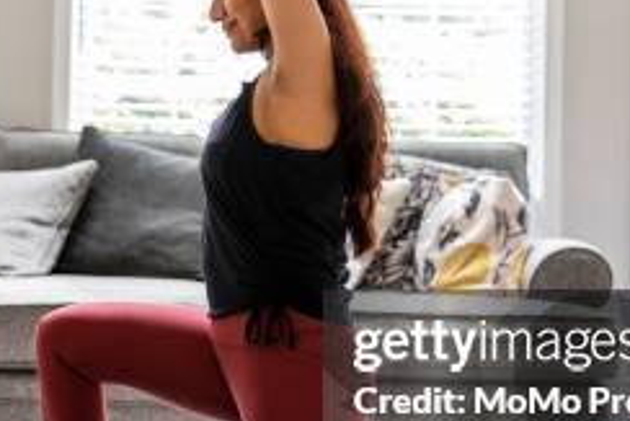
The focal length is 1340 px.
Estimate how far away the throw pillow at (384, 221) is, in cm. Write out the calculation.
Edge pixels: (401, 176), (348, 287)
Real span ≈ 36.2 cm
Apparent span = √((401 - 348)² + (287 - 176)²) = 123 px
Distance from the camera = focal length × real span / apparent span = 1340 × 36.2 / 123 = 394.4 cm
